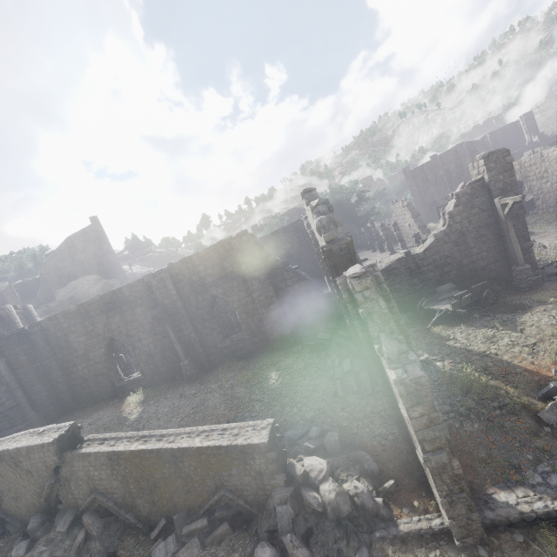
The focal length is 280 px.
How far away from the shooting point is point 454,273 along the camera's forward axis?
624 inches

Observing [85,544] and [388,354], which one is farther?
[85,544]

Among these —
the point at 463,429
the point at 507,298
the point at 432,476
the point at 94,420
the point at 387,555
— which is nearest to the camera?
the point at 432,476

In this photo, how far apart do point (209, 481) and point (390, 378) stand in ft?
18.9

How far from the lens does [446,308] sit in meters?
12.8

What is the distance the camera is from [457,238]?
1554 centimetres

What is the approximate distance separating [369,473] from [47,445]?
907 centimetres

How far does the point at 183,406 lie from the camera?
13547 mm

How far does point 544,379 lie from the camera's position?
812 centimetres

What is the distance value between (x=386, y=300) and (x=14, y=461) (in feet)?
39.0

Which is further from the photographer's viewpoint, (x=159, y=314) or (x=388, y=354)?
(x=159, y=314)

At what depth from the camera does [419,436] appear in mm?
5398

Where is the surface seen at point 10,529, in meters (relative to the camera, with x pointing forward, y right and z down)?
(9.08, -8.75, 8.18)

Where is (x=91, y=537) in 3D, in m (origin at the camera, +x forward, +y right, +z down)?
(7.98, -5.35, 7.42)

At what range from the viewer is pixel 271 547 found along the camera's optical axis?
633 centimetres

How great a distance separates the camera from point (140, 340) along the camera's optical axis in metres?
17.8

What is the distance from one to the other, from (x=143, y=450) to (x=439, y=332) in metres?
12.2

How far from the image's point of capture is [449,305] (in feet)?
42.9

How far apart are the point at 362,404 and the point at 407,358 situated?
4983mm

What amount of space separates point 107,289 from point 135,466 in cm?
4214

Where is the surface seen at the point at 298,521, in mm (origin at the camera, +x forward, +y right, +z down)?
(6750, 475, 5896)

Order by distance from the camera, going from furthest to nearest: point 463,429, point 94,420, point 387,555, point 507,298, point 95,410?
point 95,410, point 94,420, point 507,298, point 463,429, point 387,555

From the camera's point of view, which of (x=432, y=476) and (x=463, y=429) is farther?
(x=463, y=429)
